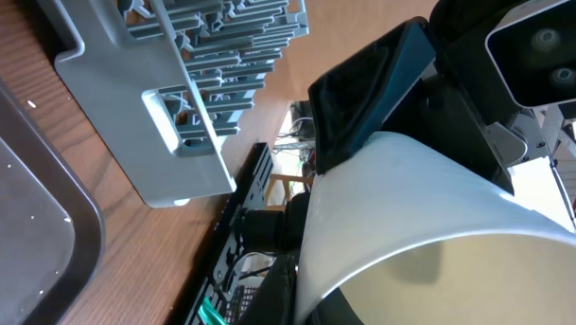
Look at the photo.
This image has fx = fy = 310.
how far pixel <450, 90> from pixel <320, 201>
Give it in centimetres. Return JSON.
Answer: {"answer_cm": 9.6}
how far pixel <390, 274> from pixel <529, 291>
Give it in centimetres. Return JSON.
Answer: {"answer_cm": 4.4}
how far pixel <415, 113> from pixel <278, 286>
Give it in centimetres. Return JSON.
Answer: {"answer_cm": 12.3}
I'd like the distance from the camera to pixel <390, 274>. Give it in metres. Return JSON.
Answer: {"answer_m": 0.118}
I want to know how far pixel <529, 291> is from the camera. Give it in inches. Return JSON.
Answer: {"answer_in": 3.4}
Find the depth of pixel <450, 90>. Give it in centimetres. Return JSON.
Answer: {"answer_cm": 14.4}
